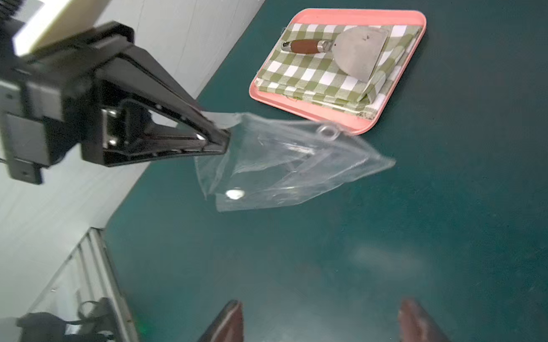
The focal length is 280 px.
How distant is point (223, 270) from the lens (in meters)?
0.463

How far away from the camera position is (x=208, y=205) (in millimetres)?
547

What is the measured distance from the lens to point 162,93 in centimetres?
19.0

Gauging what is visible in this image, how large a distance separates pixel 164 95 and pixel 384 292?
0.287 m

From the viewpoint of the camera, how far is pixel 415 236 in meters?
0.313

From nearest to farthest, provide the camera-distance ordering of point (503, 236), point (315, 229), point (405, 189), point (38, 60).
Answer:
1. point (38, 60)
2. point (503, 236)
3. point (405, 189)
4. point (315, 229)

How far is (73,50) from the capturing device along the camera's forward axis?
0.587 ft

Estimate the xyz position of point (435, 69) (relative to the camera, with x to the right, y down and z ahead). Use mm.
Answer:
(239, -140, 381)

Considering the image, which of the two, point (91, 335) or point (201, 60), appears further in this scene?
point (201, 60)

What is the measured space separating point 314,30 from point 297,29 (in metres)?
0.054

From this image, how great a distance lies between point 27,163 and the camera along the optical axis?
181 millimetres

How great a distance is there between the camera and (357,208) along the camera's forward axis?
0.370 meters

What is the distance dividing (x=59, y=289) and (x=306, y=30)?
76.3 centimetres

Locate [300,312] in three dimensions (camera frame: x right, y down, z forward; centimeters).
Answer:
(3.6, 16.5, 36.1)

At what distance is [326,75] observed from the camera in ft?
1.623

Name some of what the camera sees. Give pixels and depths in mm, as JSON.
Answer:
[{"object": "table mat", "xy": [515, 216], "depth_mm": 262}, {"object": "scraper", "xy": [358, 50], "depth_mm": 448}, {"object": "cloth", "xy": [305, 77], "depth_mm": 523}, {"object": "tray", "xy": [340, 12], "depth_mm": 539}]

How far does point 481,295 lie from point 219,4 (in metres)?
0.740
